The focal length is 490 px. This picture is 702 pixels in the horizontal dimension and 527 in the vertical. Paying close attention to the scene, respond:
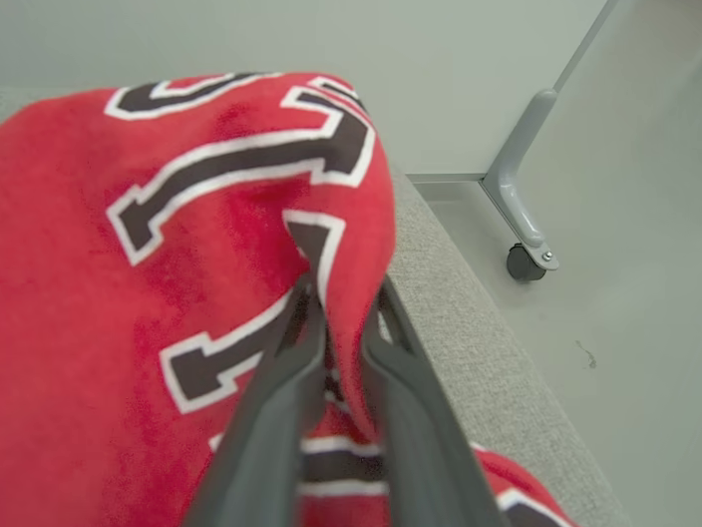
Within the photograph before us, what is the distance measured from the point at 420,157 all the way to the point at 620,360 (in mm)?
462

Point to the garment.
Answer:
[35, 303]

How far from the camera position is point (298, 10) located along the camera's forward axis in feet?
1.63

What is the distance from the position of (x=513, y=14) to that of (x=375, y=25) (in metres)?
0.18

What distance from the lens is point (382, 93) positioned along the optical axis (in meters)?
0.62

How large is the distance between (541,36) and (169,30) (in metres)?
0.46

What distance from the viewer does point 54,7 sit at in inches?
16.42

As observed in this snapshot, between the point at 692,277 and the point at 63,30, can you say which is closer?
the point at 63,30

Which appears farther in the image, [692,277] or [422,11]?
[692,277]

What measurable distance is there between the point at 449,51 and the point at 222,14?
282 mm

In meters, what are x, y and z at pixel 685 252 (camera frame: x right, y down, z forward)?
(0.710, -0.025, 1.073)

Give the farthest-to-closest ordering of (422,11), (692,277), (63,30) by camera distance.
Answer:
(692,277), (422,11), (63,30)

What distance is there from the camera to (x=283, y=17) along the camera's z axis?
1.638 feet

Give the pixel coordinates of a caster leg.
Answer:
(526, 264)

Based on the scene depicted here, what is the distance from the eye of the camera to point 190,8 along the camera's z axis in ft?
1.51

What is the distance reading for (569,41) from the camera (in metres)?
0.66

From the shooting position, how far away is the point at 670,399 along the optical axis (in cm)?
80.9

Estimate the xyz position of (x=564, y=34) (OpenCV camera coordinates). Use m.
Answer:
(0.281, -0.301, 0.645)

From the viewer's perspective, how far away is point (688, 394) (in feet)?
2.73
